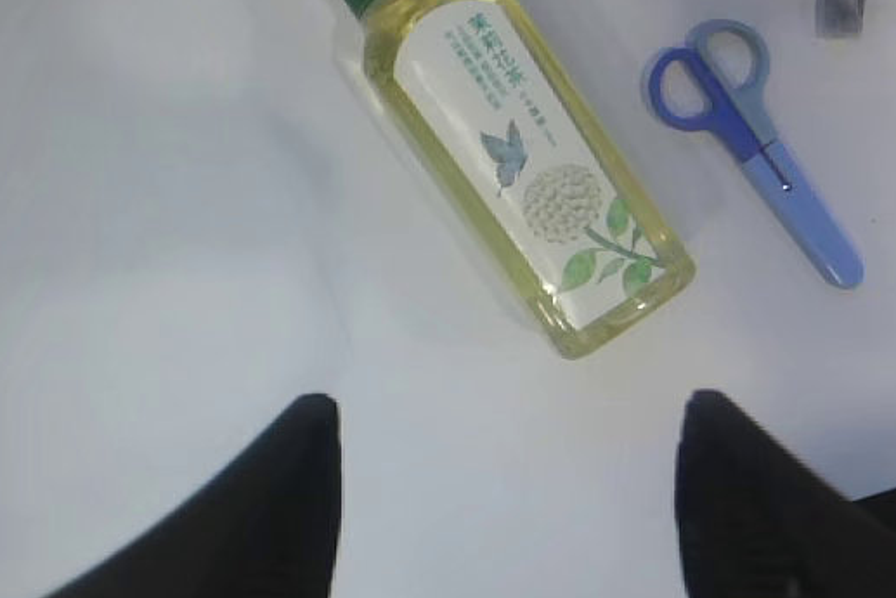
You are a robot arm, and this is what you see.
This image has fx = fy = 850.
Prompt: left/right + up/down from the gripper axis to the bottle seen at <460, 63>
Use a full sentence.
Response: To line the gripper up with the bottle seen at <460, 63> in its own frame, it should move 15 mm to the left and 22 mm up.

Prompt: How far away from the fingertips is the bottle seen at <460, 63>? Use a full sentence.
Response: The separation between the fingertips and the bottle seen at <460, 63> measures 186 mm.

